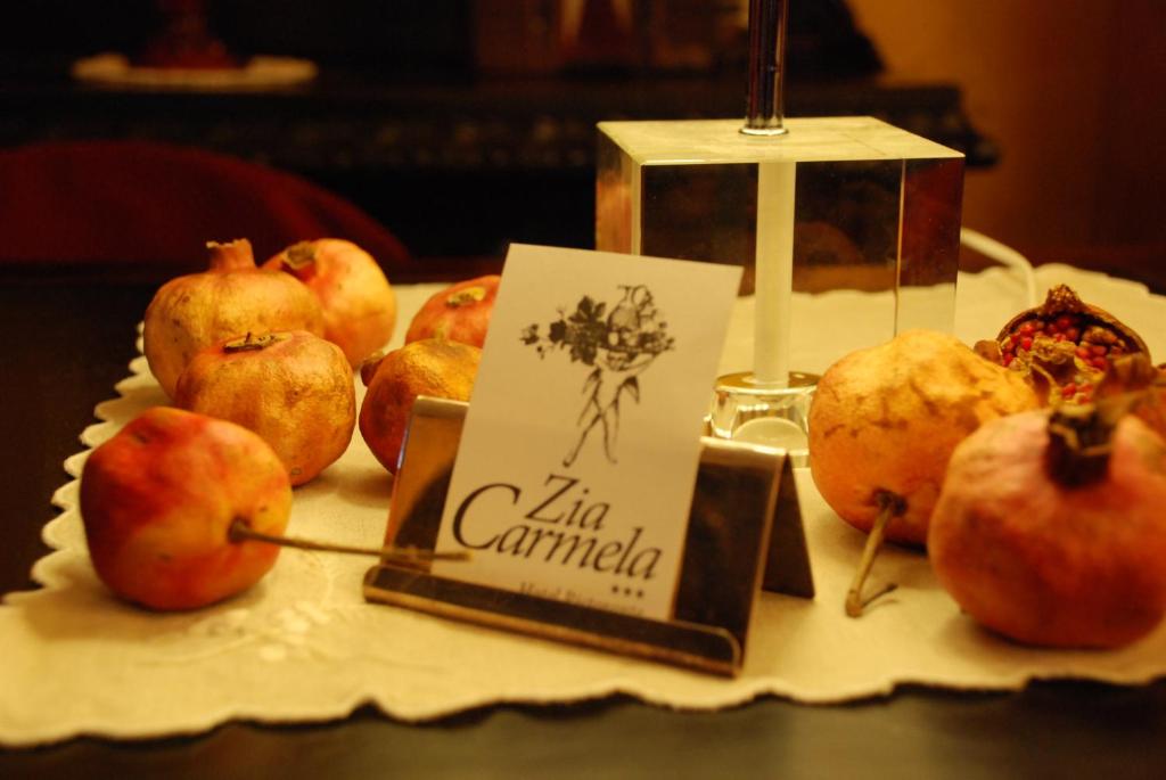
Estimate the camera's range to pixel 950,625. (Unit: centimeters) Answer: It's about 48.6 centimeters away.
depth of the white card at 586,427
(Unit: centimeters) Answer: I'd say 49.1 centimeters.
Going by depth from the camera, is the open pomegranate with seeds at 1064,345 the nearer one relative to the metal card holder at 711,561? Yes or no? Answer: No.
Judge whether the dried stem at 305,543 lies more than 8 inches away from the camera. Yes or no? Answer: Yes.
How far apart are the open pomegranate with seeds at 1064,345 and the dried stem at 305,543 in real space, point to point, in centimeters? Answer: I'd say 20.7 centimeters.
